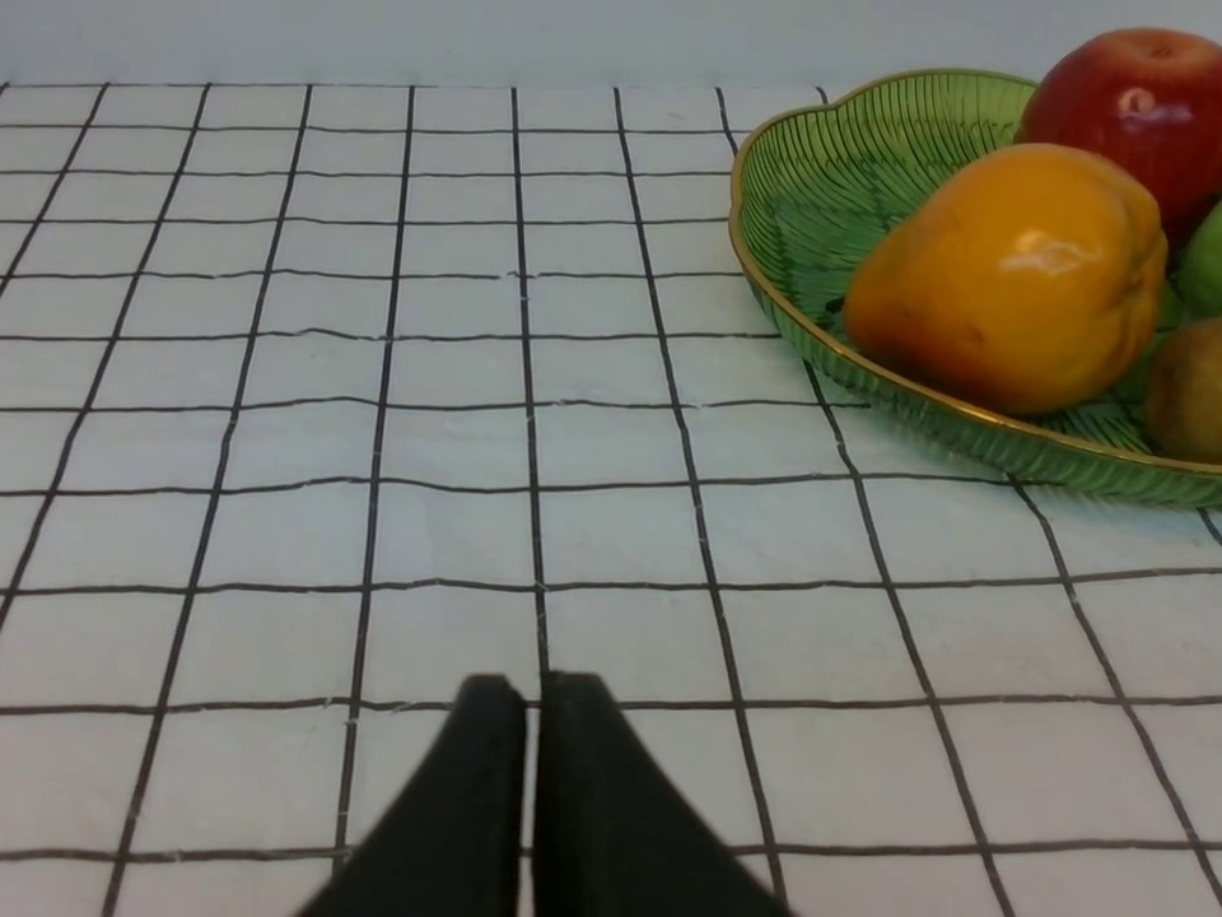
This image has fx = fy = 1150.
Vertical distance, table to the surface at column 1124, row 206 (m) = 0.078
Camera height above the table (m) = 0.235
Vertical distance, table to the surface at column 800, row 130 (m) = 0.042
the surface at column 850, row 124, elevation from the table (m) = 0.038
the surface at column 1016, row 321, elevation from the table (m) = 0.053
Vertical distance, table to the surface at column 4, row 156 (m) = 0.000
